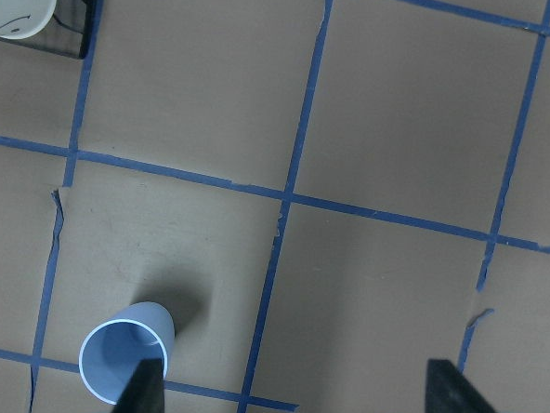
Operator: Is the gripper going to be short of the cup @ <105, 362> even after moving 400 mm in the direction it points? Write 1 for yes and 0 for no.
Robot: 0
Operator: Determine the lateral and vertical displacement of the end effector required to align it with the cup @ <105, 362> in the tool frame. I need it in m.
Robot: Move the gripper 0.162 m to the left and 0.114 m down.
